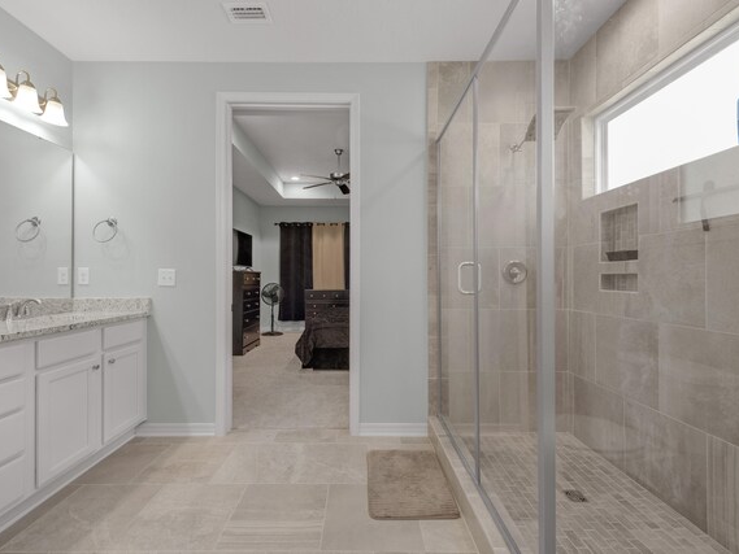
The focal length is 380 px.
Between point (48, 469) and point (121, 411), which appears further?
point (121, 411)

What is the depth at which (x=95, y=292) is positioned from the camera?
8.44 feet

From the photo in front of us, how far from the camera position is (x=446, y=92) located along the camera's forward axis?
2.64m

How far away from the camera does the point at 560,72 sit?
1108mm

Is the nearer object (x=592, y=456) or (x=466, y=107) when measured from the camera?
(x=592, y=456)

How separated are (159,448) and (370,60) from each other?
2932 mm

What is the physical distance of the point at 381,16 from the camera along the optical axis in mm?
2192

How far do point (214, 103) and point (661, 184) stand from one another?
102 inches

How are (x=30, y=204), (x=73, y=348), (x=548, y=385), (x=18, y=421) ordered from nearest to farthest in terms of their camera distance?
(x=548, y=385) < (x=18, y=421) < (x=73, y=348) < (x=30, y=204)

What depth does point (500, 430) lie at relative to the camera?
154cm

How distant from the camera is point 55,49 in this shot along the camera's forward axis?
2438 millimetres

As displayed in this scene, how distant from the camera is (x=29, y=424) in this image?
1650mm

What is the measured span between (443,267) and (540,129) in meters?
1.39

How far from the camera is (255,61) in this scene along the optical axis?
8.57 ft

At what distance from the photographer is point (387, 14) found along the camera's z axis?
2181 millimetres

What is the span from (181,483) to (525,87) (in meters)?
2.40

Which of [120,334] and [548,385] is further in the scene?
[120,334]

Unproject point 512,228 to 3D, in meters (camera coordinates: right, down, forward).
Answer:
(0.54, -0.18, 1.45)

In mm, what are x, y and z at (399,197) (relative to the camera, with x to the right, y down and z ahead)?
(204, -551, 2650)

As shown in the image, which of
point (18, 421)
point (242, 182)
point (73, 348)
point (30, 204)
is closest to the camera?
point (18, 421)

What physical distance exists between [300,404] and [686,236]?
9.40ft

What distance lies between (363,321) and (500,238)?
130 centimetres

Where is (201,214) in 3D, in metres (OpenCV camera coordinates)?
(-1.16, -0.43, 2.59)
